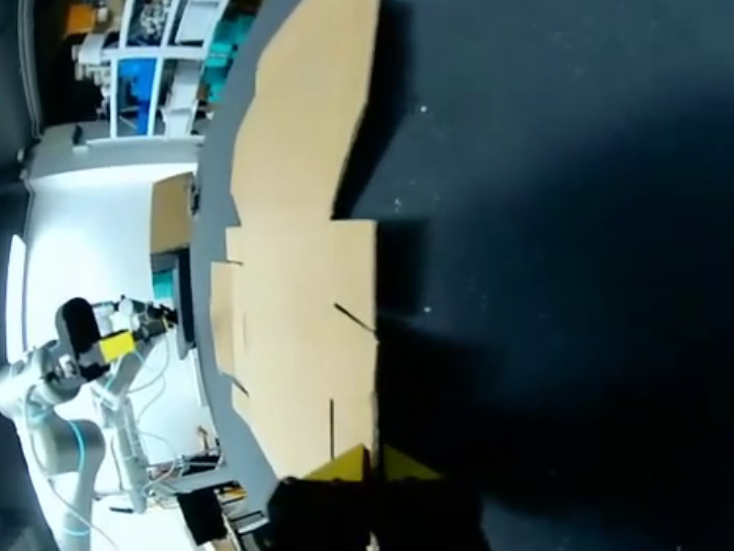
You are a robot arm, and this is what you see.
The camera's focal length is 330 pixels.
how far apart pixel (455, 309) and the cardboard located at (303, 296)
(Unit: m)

I get 0.099 m.

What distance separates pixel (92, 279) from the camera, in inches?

Its depth is about 93.4 in.

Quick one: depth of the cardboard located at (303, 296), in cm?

Estimated at 18.0 cm.

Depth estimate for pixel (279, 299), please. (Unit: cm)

21.2 cm from the camera.

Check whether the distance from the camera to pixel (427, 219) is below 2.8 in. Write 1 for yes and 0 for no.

0

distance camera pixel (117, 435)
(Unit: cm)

It's 107.2 cm away.

